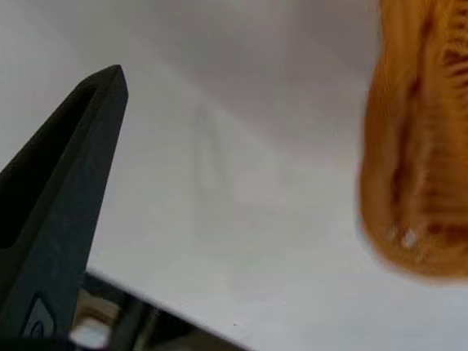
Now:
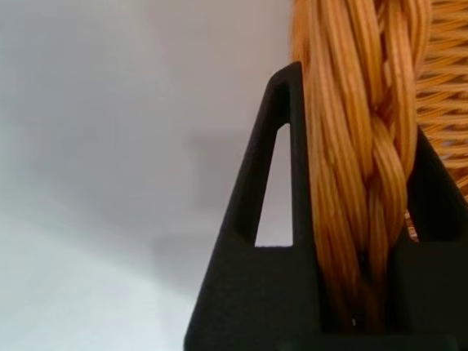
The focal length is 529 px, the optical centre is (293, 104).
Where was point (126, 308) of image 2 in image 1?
[273, 102]
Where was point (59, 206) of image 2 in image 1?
out of view
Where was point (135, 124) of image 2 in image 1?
out of view
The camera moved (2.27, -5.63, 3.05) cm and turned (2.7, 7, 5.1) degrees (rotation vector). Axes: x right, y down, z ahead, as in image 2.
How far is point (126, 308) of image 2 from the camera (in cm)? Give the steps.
In image 1: (273, 102)
Lens distortion: small
Without the rotation = (273, 102) rotated by (-2.7, -7, -5.1) degrees = (209, 132)
Parallax in y = 132 - 308 = -176 px
Pixels from centre = 132 - 104 = 28 px
Depth = (focal length * move down - pixels from centre * move ahead) / parallax = (529 * (-5.63) - 28 * 3.05) / (-176) = (-2978.27 - 85.4) / (-176) = -3063.67 / (-176) = 17.4 cm
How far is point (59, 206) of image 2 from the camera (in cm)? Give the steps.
In image 1: out of view, so can't triangulate
Estimated depth ~ 15.0 cm
